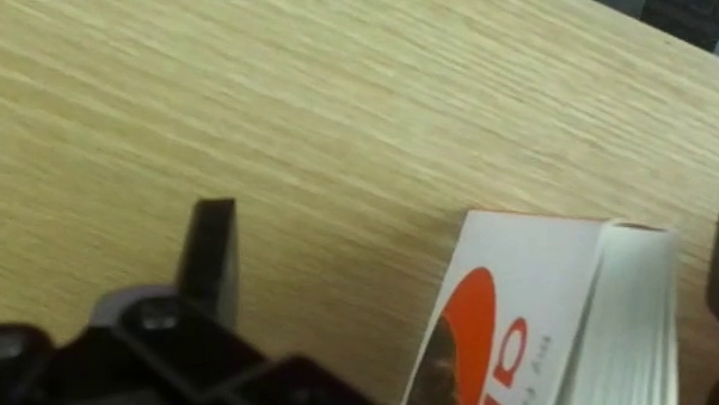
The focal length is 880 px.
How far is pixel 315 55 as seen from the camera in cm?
25.4

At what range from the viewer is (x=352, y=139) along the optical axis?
0.26m

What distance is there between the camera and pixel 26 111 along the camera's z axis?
24.6cm

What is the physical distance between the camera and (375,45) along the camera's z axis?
256mm

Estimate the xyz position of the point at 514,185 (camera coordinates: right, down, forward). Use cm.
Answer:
(4.5, -0.5, 26.0)

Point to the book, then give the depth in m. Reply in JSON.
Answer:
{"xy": [509, 302], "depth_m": 0.189}

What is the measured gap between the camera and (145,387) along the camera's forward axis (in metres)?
0.11

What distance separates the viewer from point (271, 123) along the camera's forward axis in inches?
9.96

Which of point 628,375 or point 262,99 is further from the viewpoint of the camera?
point 262,99

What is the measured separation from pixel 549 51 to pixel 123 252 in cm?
13.8

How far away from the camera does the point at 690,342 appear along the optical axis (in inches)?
10.47

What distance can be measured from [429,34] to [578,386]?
0.13 metres

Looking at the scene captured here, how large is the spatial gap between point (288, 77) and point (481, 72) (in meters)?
0.06

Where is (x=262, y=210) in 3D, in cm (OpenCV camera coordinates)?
(-2.8, 0.2, 25.3)

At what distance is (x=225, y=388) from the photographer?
95 mm

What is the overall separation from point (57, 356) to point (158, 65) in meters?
0.15

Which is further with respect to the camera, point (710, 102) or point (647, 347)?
point (710, 102)

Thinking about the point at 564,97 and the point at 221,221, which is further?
the point at 564,97
